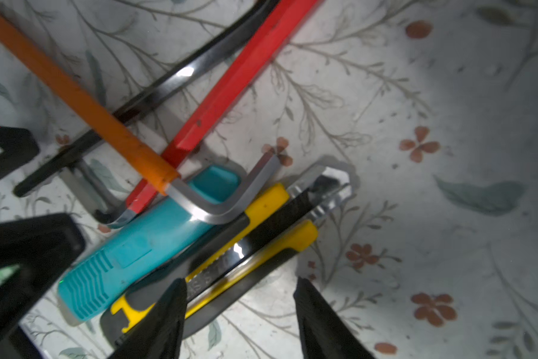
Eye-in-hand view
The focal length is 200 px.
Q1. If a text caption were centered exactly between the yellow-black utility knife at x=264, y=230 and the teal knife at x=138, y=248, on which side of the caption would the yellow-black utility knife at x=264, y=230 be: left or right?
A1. right

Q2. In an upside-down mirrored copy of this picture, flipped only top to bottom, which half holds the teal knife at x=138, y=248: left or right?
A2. left

